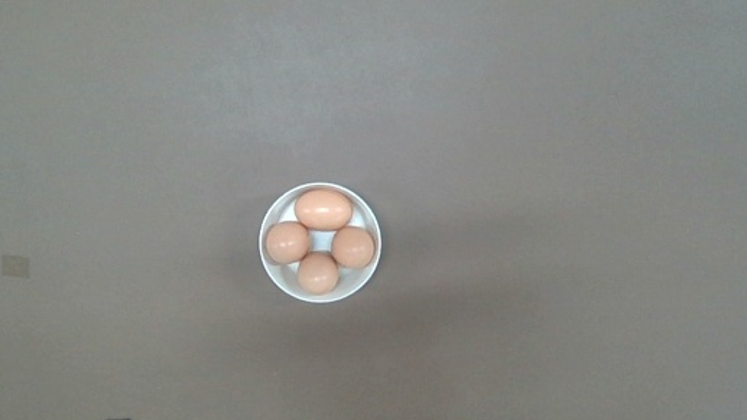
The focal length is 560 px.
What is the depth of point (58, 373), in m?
0.618
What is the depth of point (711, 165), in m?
0.582
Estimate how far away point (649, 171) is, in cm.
58.3
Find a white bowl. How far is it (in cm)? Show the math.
Position in the image: (283, 274)
Opposite edges: (277, 200), (362, 285)
Apparent size = √((362 − 277)² + (285 − 200)²) = 120 px
Actual size ≈ 12.0 cm
Distance = focal length × actual size / apparent size = 560 × 12.0 / 120 = 56.0 cm
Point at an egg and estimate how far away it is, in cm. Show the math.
Position in the image: (325, 210)
Opposite edges: (295, 210), (353, 210)
Apparent size = 353 − 295 = 58 px
Actual size ≈ 5.7 cm
Distance = focal length × actual size / apparent size = 560 × 5.7 / 58 = 55.0 cm
